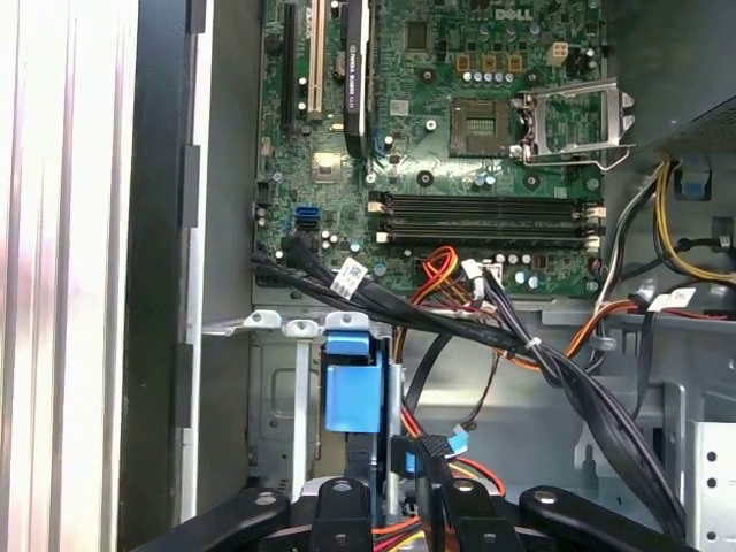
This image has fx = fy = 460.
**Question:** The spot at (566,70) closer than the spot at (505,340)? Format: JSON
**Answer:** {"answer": false}

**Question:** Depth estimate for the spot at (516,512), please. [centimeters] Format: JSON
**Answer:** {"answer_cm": 11.1}

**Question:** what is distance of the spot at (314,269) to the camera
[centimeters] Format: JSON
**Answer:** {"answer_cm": 26.2}

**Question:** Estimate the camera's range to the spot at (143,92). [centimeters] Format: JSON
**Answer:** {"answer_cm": 16.9}

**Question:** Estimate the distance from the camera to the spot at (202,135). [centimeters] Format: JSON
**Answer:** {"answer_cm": 17.6}

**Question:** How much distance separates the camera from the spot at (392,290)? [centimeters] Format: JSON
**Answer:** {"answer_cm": 32.2}

